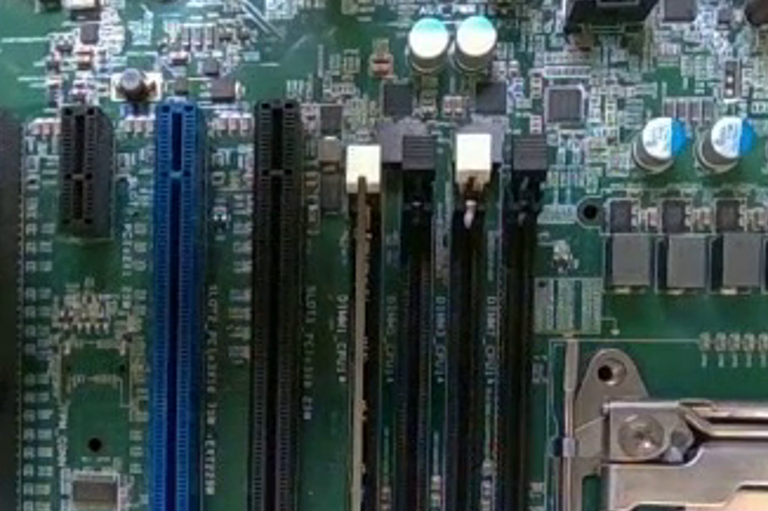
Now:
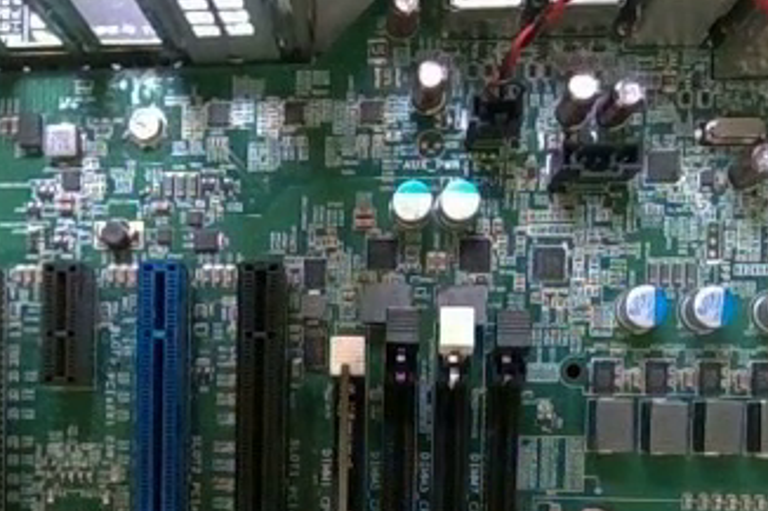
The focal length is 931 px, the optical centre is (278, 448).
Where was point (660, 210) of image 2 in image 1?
[677, 50]
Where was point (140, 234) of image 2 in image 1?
[157, 85]
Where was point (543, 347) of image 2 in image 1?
[559, 188]
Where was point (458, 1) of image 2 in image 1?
out of view
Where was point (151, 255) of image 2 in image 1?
[169, 100]
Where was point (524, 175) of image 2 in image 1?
[539, 17]
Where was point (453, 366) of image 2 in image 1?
[469, 199]
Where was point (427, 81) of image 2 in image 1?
out of view
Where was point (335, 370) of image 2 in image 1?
[352, 196]
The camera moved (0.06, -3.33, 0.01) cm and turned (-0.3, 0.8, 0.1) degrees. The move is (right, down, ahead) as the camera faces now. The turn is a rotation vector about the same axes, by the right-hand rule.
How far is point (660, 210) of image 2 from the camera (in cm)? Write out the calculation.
In image 1: (677, 50)
Lens distortion: small
Corrected for the turn = (677, 50) rotated by (0.3, -0.8, -0.1) degrees = (662, 46)
Shift in y = 46 − 210 = -164 px
Pixels from centre = 46 − 448 = -402 px
Depth = (focal length × move down − pixels from centre × move ahead) ÷ shift = (931 × (-3.33) − (-402) × 0.01) ÷ (-164) = (-3100.23 − (-4.02)) ÷ (-164) = -3096.21 ÷ (-164) = 18.9 cm
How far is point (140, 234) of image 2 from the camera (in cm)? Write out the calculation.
In image 1: (157, 85)
Lens distortion: small
Corrected for the turn = (157, 85) rotated by (0.3, -0.8, -0.1) degrees = (143, 79)
Shift in y = 79 − 234 = -155 px
Pixels from centre = 79 − 448 = -369 px
Depth = (focal length × move down − pixels from centre × move ahead) ÷ shift = (931 × (-3.33) − (-369) × 0.01) ÷ (-155) = (-3100.23 − (-3.69)) ÷ (-155) = -3096.54 ÷ (-155) = 20.0 cm
